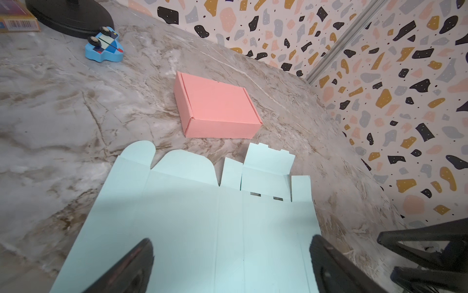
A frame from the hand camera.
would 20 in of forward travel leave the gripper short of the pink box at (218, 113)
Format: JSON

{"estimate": false}

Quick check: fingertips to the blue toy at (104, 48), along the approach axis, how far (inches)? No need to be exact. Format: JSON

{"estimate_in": 10}

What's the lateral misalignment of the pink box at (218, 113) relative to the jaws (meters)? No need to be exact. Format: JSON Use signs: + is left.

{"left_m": 0.02}

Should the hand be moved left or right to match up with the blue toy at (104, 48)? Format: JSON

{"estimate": "left"}

